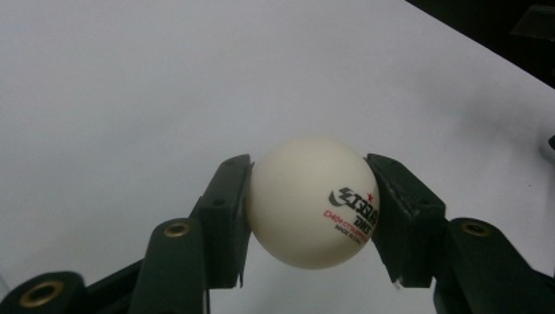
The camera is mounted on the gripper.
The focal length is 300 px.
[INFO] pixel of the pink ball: No pink ball in view
